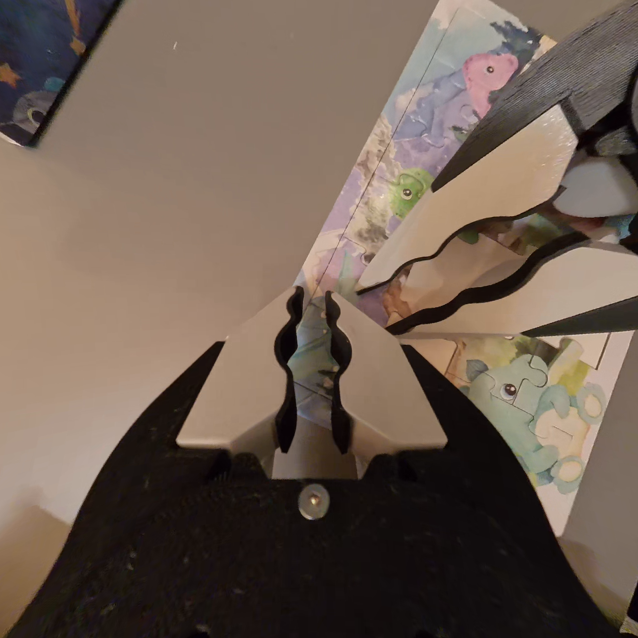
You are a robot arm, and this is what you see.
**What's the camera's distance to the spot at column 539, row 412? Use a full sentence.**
The estimated depth of the spot at column 539, row 412 from the camera is 171 mm.

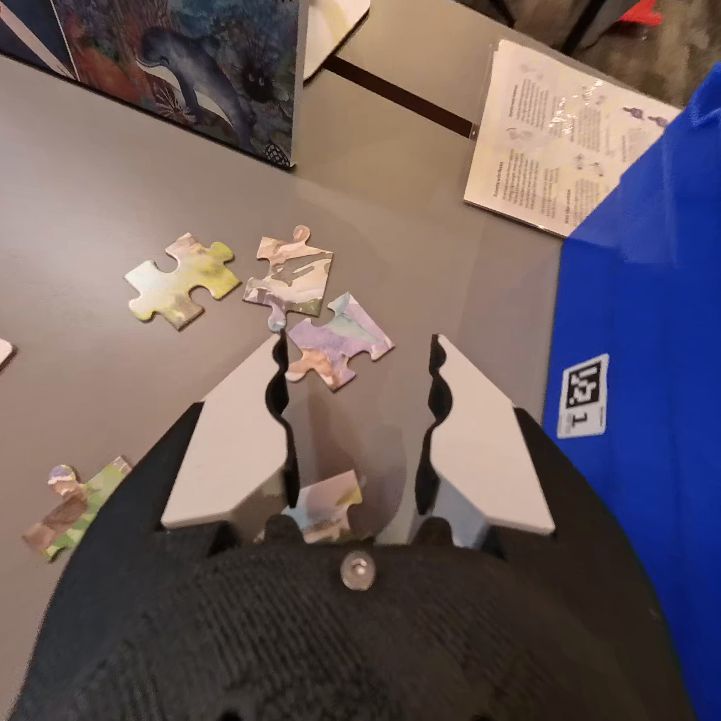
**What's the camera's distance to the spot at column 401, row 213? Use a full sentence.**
The estimated depth of the spot at column 401, row 213 from the camera is 215 mm.

